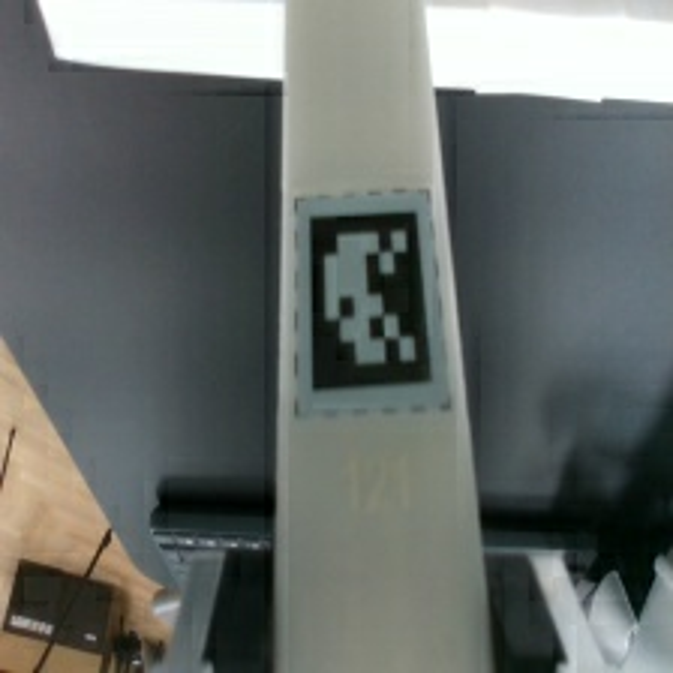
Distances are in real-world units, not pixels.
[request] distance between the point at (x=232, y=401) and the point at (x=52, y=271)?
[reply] around 5.2 inches
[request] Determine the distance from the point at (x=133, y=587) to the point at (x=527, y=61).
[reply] around 119.8 inches
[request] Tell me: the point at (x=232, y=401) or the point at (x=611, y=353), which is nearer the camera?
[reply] the point at (x=611, y=353)
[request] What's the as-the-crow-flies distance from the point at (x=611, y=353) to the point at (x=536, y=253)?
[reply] around 3.5 inches
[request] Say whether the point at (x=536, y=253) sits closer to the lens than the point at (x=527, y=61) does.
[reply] no
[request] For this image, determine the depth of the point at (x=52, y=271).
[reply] around 12.2 inches
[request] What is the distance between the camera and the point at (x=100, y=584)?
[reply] around 111.1 inches
